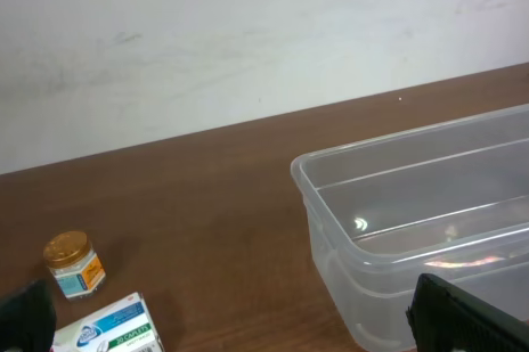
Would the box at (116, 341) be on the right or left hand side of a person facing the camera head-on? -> right
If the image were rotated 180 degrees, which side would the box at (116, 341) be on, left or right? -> right
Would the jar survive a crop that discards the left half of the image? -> no
